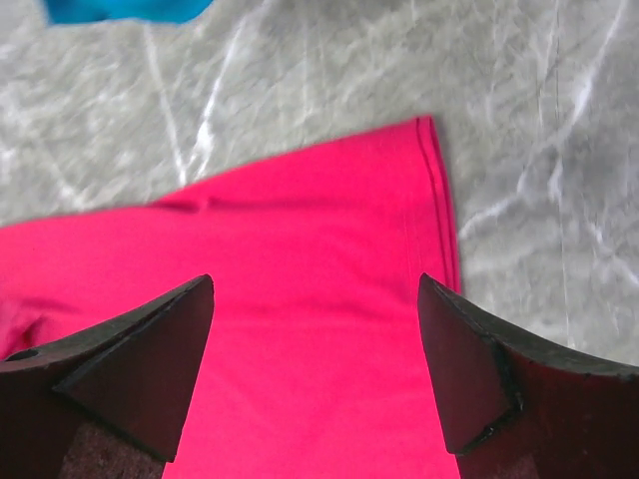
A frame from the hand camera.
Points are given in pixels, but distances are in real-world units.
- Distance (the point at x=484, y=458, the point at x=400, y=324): 0.16 metres
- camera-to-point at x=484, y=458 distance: 0.08 metres
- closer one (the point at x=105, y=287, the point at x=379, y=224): The point at x=379, y=224
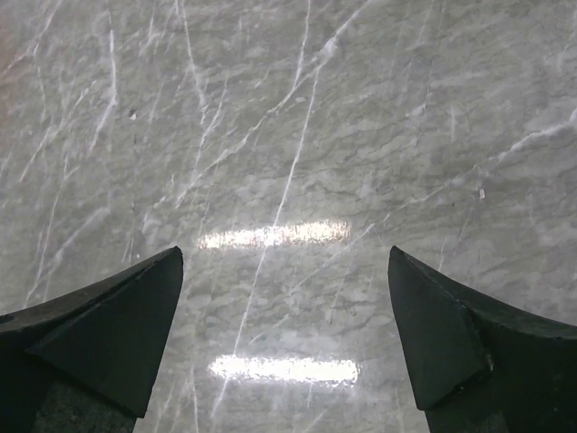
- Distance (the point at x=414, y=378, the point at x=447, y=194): 0.19 metres
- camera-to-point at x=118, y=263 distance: 0.39 metres
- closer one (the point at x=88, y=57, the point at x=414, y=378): The point at x=414, y=378
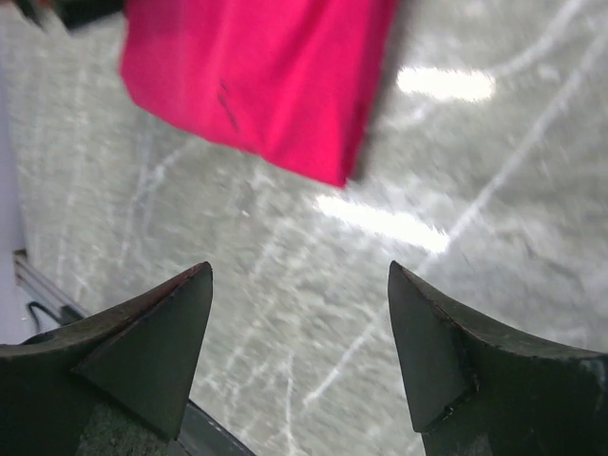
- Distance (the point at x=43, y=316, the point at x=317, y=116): 0.69 metres
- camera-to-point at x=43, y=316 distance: 0.66 metres
